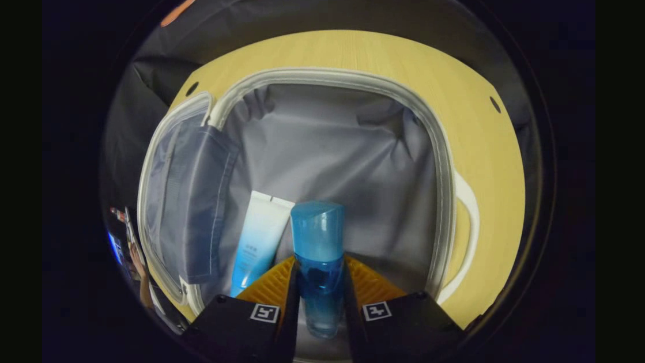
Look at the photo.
- Which is further off, pixel <379, 298> or pixel <321, 252>?
= pixel <321, 252>
- Which is nearest the camera out of pixel <346, 275> and pixel <264, 291>?
= pixel <264, 291>
- camera to pixel <323, 297> distance pls
(Unit: metres)
= 0.106
- what is distance between pixel <321, 252> and pixel <321, 295>
(Unit: metres)
= 0.037
- Does pixel <287, 273> fall at a range of less than 0.083 metres from the camera?
= no
- Report the depth value at pixel <321, 295>. (Unit: metres)
= 0.106
